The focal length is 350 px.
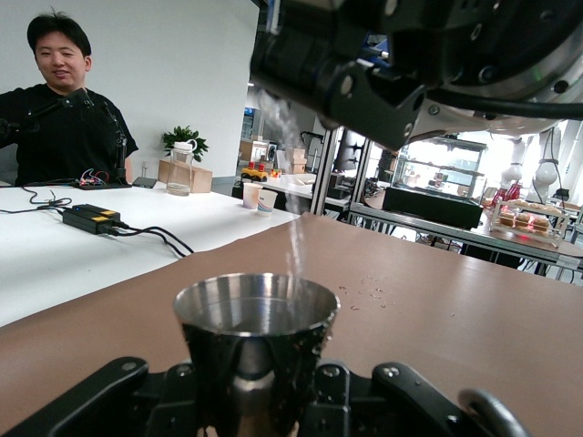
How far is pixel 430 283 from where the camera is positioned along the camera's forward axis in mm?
837

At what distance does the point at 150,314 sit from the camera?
1.601ft

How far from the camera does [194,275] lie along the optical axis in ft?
2.096

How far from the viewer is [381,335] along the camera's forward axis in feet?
1.813

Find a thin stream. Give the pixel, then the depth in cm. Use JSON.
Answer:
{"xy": [293, 250], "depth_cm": 89.5}

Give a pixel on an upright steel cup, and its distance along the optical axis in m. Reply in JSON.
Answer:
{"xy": [256, 339], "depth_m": 0.096}

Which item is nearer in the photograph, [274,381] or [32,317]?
[274,381]

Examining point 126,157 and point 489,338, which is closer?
point 489,338

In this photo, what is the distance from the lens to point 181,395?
0.336ft

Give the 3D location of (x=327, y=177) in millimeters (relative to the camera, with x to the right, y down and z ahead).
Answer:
(126, -169, 1347)

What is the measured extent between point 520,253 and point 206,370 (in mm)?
1884

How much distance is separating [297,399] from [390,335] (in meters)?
0.501

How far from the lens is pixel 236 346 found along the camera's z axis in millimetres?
94

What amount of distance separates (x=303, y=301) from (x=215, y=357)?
48 millimetres

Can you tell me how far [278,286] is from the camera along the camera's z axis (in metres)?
0.142

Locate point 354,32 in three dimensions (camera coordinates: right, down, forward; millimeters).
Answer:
(24, -76, 141)

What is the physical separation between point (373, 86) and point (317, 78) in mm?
33

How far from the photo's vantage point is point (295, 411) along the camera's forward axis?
0.320ft
